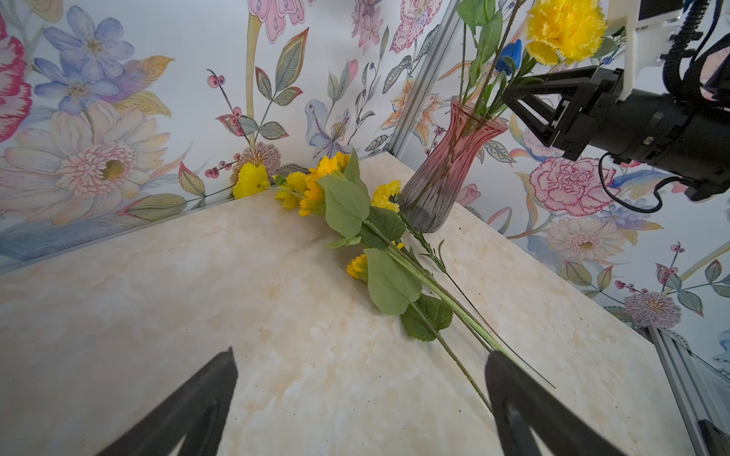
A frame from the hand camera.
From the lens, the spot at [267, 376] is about 241mm away.
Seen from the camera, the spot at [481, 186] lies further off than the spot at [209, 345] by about 453mm.
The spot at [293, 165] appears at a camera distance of 479mm.
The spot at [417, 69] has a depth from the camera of 637mm.
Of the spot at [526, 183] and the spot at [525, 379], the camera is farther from the spot at [526, 183].
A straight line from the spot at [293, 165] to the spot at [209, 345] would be 317mm long.
